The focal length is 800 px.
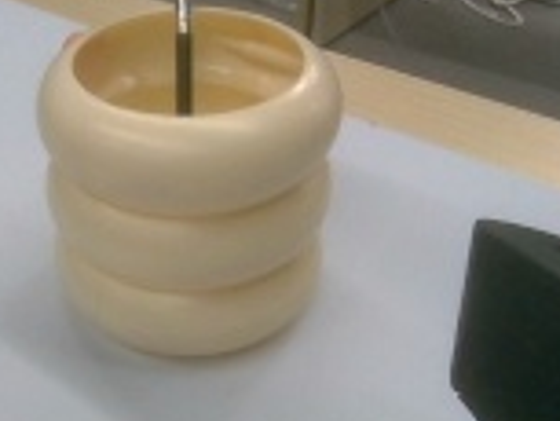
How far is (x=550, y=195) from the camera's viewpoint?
1.293 feet

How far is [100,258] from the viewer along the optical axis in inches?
10.47

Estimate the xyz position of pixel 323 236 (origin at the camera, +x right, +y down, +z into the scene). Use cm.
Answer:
(1.7, 1.1, 35.7)

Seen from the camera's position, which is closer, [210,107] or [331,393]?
[331,393]

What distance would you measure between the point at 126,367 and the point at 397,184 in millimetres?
166

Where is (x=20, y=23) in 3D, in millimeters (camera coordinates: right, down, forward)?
(-173, -126, 511)

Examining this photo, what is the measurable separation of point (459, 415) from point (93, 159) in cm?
15.1

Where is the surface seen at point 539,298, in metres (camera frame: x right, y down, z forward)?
(0.027, 0.009, 0.094)

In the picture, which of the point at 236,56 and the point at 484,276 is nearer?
the point at 484,276

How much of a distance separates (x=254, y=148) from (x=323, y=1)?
181.9 cm

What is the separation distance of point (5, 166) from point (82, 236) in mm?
137

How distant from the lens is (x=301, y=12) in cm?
201.3

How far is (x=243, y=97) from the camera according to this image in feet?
1.02

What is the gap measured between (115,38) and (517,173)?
0.21 m

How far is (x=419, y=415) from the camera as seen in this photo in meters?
0.28

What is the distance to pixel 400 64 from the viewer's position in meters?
2.03

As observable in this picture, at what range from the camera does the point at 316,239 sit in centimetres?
30.3

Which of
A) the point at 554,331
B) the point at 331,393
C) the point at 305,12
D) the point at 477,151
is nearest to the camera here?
the point at 554,331

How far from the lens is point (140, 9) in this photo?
0.59 meters

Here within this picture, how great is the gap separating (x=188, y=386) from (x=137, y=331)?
0.088ft

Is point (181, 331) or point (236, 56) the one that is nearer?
point (181, 331)

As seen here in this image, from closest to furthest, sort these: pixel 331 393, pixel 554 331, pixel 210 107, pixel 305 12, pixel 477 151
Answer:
1. pixel 554 331
2. pixel 331 393
3. pixel 210 107
4. pixel 477 151
5. pixel 305 12

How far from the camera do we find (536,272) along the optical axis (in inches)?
3.70
